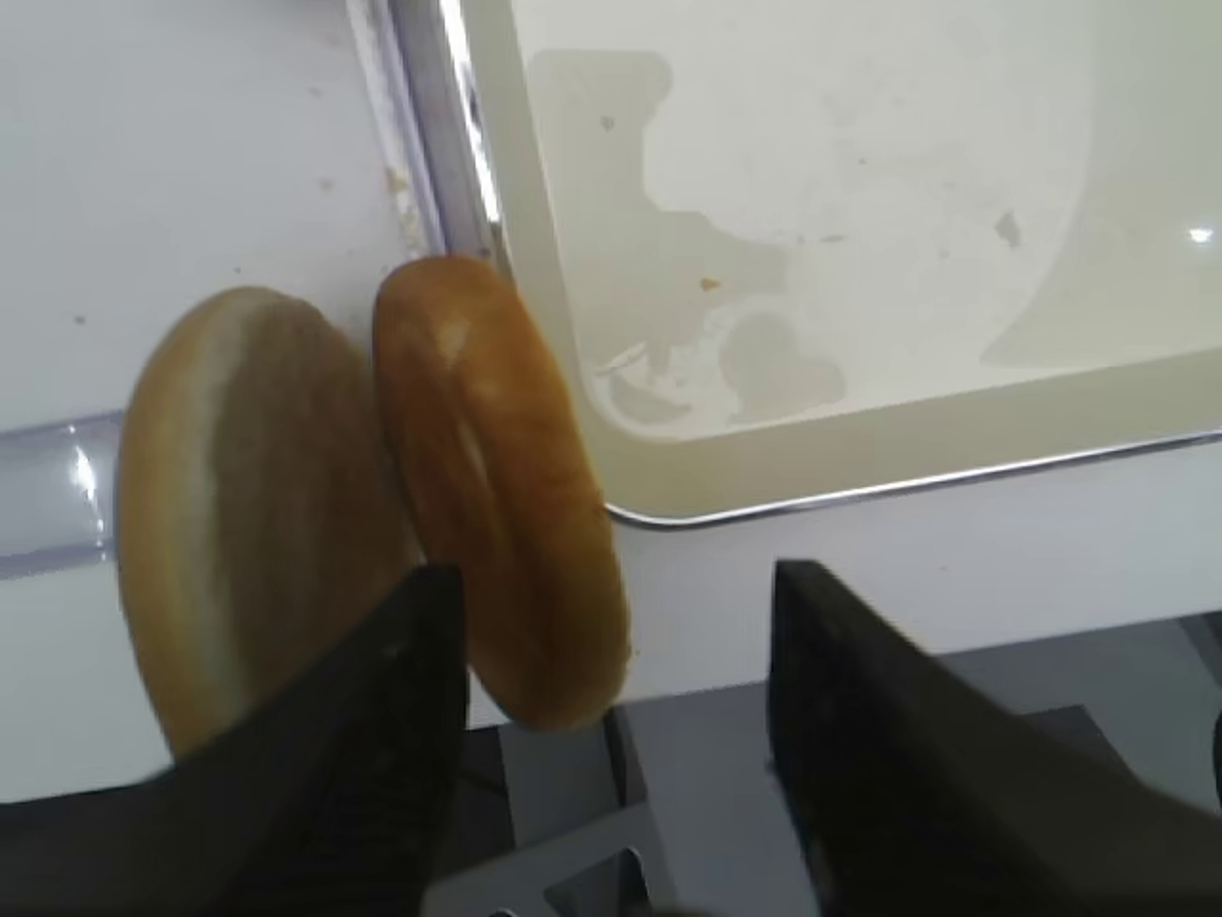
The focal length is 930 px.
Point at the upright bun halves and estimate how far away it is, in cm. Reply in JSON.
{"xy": [501, 488], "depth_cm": 13.7}
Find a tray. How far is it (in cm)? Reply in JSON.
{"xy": [841, 469], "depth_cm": 20.3}
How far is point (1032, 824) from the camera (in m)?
0.062
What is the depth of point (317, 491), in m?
0.159
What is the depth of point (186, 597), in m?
0.121
